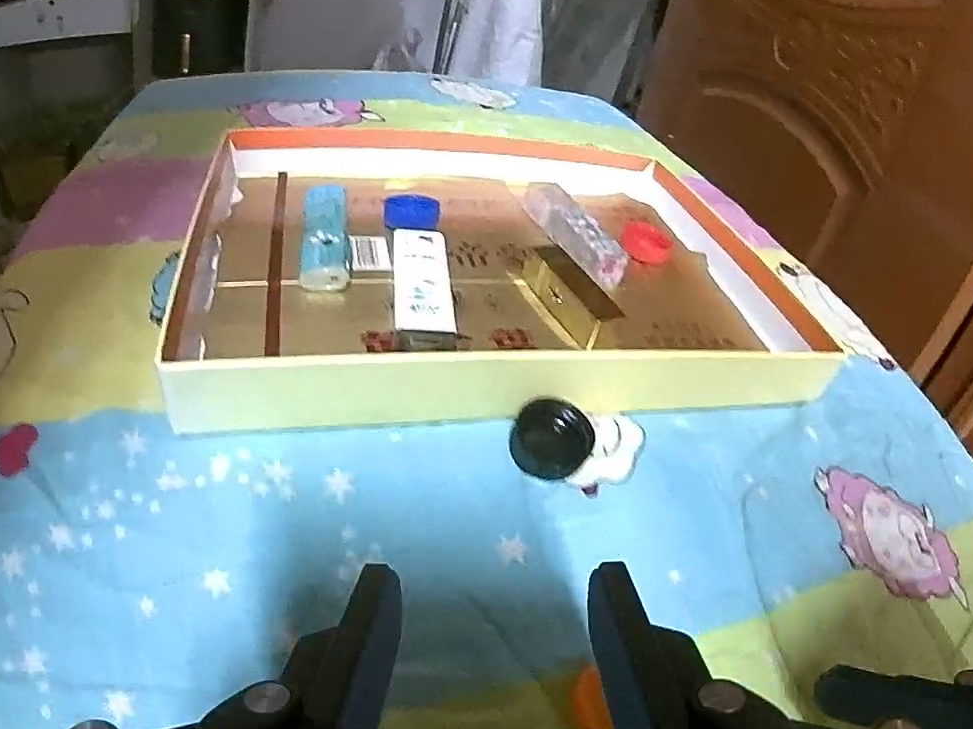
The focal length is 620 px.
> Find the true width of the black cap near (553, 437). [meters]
0.029 m
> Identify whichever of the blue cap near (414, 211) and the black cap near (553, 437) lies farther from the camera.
the blue cap
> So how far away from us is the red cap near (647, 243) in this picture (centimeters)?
34.3 cm
